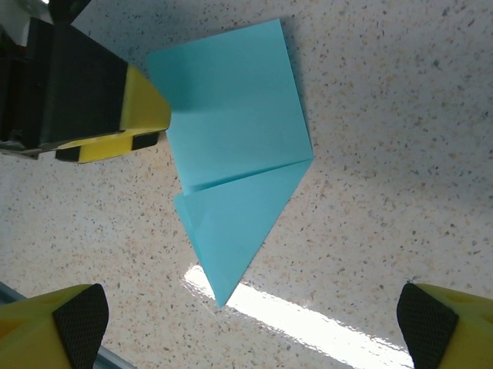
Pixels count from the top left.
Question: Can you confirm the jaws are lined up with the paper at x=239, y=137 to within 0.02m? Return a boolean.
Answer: True

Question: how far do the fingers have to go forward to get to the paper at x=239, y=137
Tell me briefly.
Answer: Estimated 0.159m.

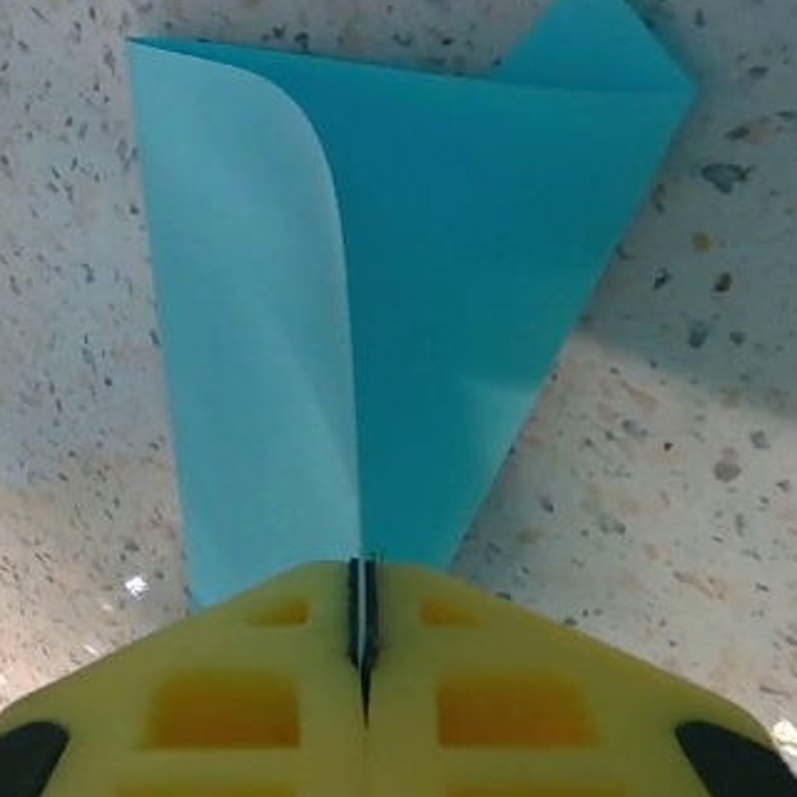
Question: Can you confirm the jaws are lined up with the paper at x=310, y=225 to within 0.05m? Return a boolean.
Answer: True

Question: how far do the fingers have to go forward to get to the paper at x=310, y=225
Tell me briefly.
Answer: Estimated 0.041m.

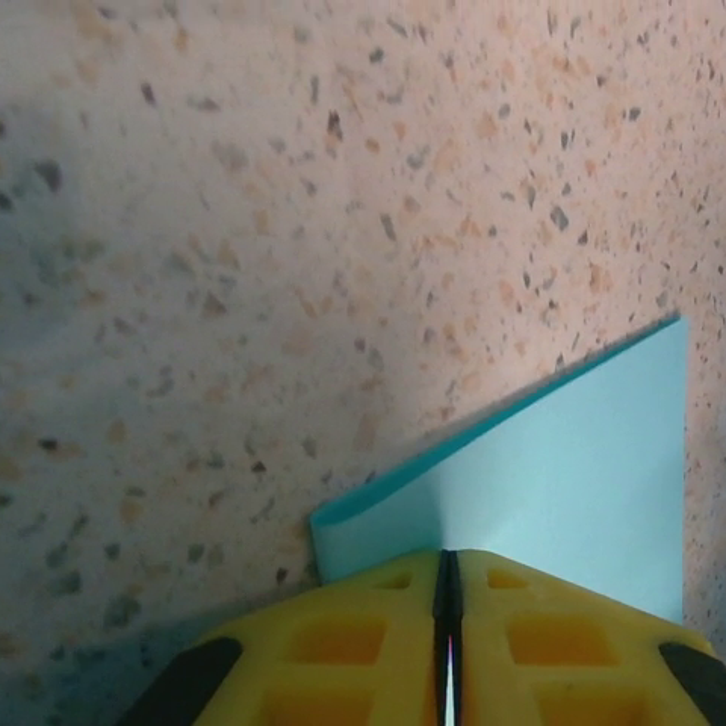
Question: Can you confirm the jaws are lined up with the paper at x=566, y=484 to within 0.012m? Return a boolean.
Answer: False

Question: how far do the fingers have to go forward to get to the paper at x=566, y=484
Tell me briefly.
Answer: Estimated 0.024m.

